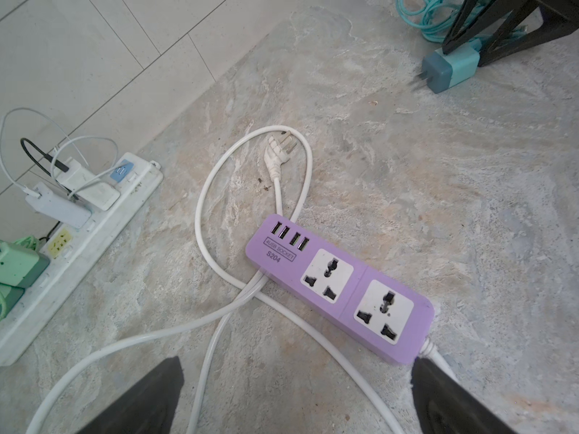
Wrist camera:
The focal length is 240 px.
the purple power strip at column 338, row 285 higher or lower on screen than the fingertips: higher
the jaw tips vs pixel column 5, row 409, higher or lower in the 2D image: higher
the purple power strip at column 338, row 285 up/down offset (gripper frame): 0.038 metres down
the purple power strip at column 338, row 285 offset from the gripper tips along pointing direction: 0.095 metres
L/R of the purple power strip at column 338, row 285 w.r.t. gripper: right
